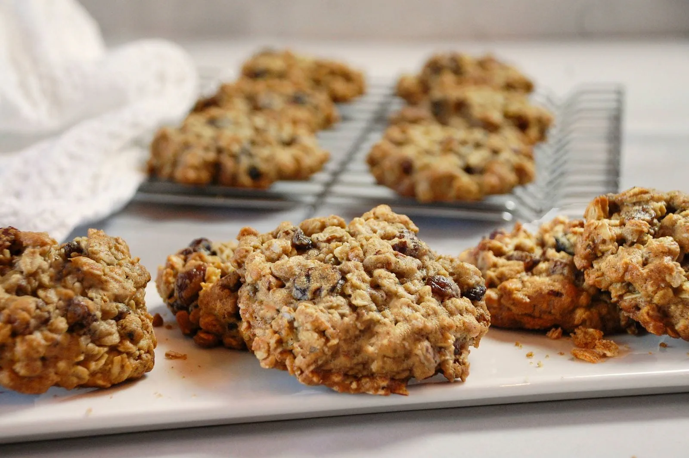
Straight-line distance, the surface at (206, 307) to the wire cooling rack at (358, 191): 18 centimeters.
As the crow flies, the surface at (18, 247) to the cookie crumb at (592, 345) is 18 centimeters.
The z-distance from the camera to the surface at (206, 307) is 37 centimeters.
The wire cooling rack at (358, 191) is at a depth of 53 centimeters.
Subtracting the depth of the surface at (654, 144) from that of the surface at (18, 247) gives -26 centimeters.
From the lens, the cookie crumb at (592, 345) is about 36 centimeters away.
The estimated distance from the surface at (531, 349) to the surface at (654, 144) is 28 centimeters.
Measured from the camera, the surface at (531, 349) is 37 centimeters away.
